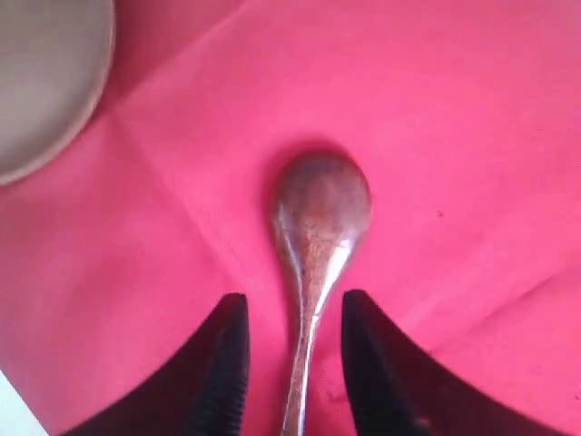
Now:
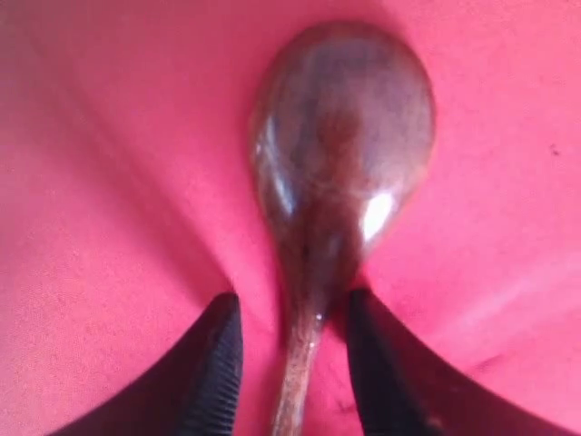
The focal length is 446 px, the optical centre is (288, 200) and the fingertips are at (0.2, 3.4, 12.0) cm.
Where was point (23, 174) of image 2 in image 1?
[131, 225]
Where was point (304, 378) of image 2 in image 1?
[305, 370]
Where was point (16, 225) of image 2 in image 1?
[124, 257]
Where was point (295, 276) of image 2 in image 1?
[297, 287]
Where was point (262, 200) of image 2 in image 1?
[277, 242]
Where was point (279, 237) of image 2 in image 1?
[288, 266]
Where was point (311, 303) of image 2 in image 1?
[308, 307]
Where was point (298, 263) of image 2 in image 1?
[299, 279]
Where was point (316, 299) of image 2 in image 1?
[311, 304]
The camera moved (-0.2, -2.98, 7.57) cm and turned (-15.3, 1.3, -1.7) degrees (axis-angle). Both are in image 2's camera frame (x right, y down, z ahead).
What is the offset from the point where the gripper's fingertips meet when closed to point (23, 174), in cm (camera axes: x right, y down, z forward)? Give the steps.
Match in image 1: (131, 225)
Lens distortion: small
Without the rotation = (131, 225) rotated by (15.3, -1.3, 1.7) degrees = (117, 99)
Shift in x = 117 - 23 = 94 px
Pixels from centre = 117 - 288 = -171 px
Depth = (focal length · move right - pixels from centre · move ahead) / shift = (446 · (-0.2) - (-171) · 7.57) / 94 = (-89.2 - (-1294.47)) / 94 = 1205.27 / 94 = 12.8 cm
Right of the camera = (x - centre x) · depth / focal length = (23 - 288) · 12.8 / 446 = -7.6 cm
Down from the camera = (y - centre y) · depth / focal length = (174 - 200) · 12.8 / 446 = -0.7 cm
From the fingertips = (right, down, depth) - fingertips = (-7.6, -0.7, 12.8) - (0.2, 3.4, 12.0) = (-7.8, -4.1, 0.8) cm
Is that point where the fingertips would close? no
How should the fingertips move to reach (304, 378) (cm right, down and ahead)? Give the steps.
Match in image 1: (305, 370)
Lens distortion: small
Without the rotation = (305, 370) rotated by (15.3, -1.3, 1.7) degrees = (291, 244)
Shift in y = 244 - 378 = -134 px
Pixels from centre = 244 - 200 = 44 px
Depth = (focal length · move down - pixels from centre · move ahead) / shift = (446 · (-2.98) - 44 · 7.57) / (-134) = (-1329.08 - 333.08) / (-134) = -1662.16 / (-134) = 12.4 cm
Right of the camera = (x - centre x) · depth / focal length = (304 - 288) · 12.4 / 446 = 0.4 cm
Down from the camera = (y - centre y) · depth / focal length = (378 - 200) · 12.4 / 446 = 4.9 cm
From the fingertips = (right, down, depth) - fingertips = (0.4, 4.9, 12.4) - (0.2, 3.4, 12.0) = (0.2, 1.5, 0.4) cm
Is that point where the fingertips would close? maybe
